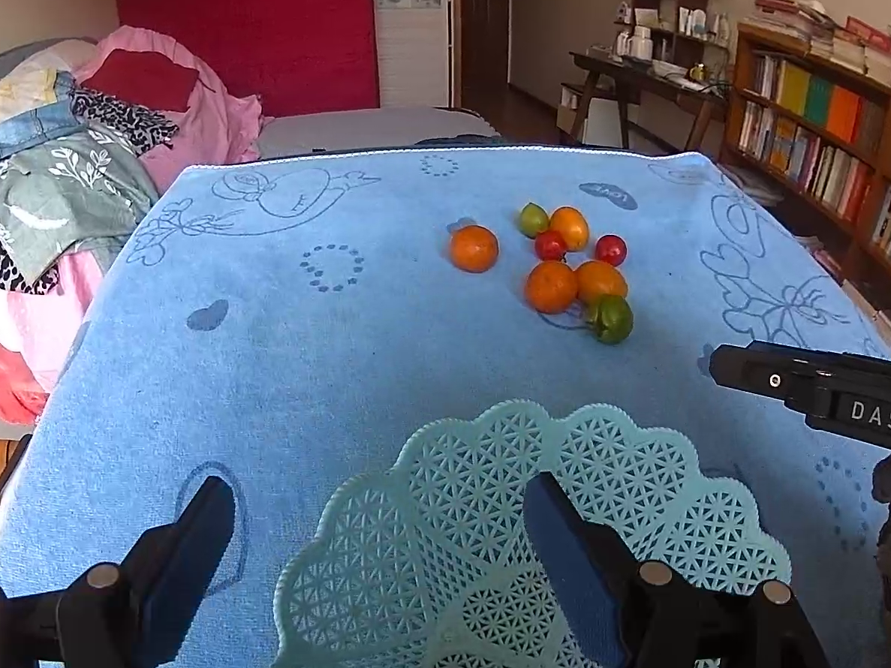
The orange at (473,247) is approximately 38 mm in width.
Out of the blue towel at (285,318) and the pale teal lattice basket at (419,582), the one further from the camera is the blue towel.
